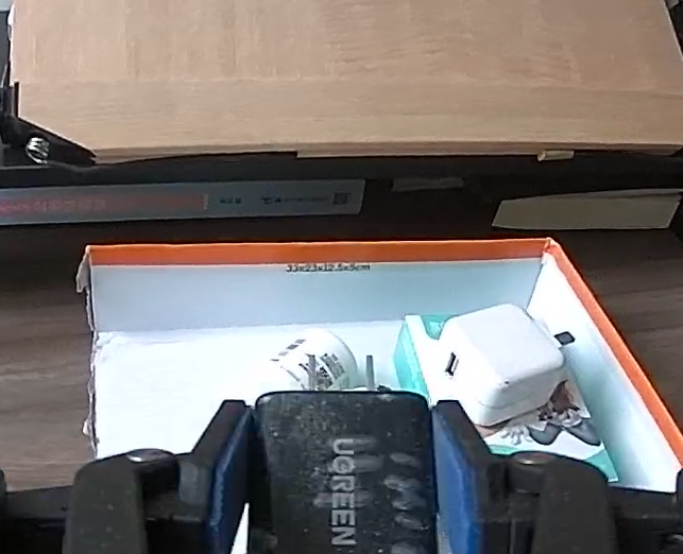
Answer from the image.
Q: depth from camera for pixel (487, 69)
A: 399mm
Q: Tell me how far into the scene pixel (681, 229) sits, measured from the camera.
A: 498mm
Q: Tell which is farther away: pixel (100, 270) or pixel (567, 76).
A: Pixel (567, 76)
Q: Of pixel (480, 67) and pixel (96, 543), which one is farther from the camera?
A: Pixel (480, 67)
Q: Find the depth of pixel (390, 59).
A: 384mm
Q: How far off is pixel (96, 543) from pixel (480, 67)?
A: 360mm
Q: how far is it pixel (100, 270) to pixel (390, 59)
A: 174mm
